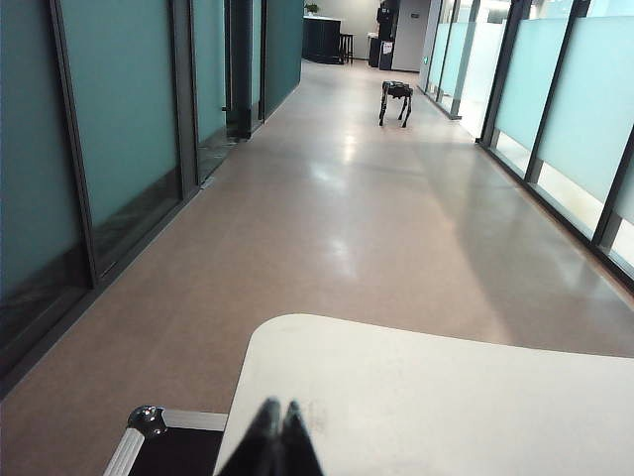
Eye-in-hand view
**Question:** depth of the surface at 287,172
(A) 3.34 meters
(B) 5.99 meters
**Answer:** A

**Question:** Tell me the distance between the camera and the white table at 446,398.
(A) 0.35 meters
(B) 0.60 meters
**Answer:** A

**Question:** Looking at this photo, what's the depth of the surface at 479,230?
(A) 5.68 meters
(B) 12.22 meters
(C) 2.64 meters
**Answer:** C

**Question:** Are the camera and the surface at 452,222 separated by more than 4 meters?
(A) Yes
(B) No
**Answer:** B

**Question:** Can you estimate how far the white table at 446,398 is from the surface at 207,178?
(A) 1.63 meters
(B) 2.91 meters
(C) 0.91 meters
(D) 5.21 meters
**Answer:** B

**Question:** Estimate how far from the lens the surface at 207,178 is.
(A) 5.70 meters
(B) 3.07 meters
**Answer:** B

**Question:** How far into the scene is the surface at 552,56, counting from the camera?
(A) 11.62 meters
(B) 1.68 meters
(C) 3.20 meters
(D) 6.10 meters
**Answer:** C

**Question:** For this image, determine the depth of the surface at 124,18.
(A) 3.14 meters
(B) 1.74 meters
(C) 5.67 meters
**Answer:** B

